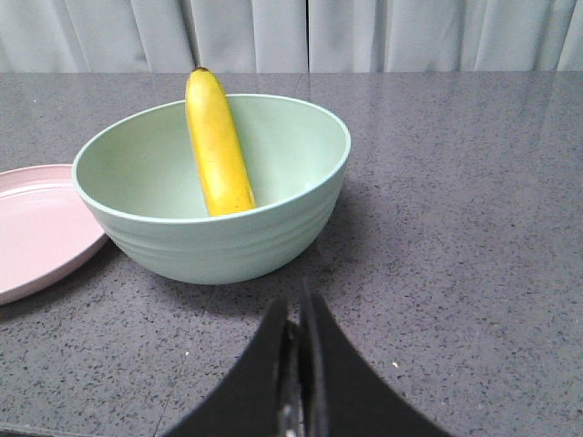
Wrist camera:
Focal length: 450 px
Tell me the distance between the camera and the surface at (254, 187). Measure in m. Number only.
0.422
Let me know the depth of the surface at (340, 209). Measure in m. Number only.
0.419
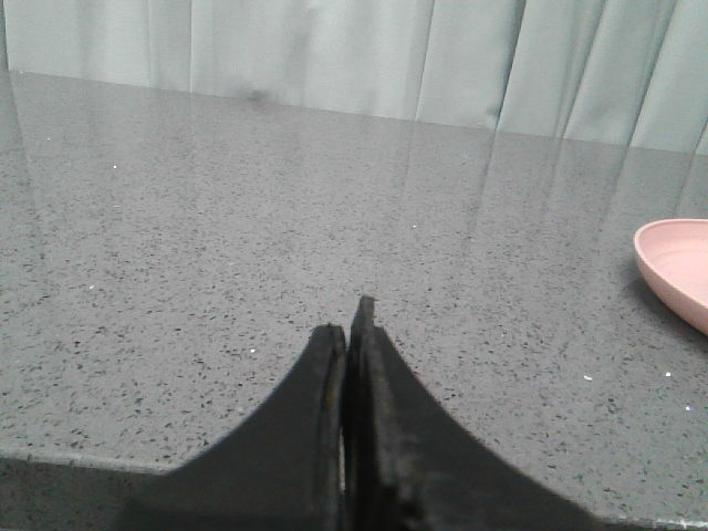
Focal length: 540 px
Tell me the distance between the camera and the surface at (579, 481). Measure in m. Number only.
0.203
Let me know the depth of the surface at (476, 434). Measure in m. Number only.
0.218
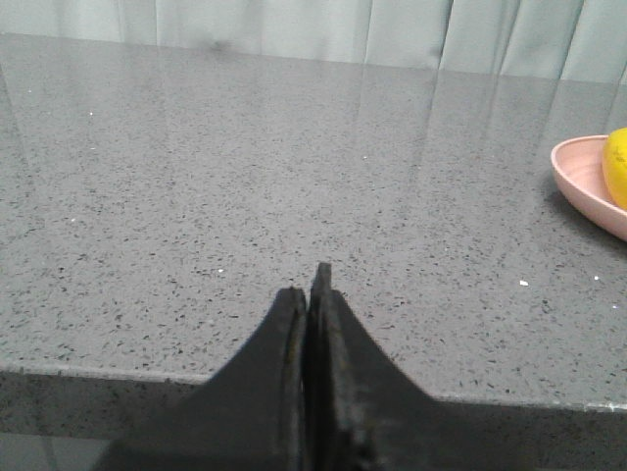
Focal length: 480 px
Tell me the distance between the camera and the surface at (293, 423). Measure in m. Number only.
0.073
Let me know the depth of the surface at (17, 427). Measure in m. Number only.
0.191
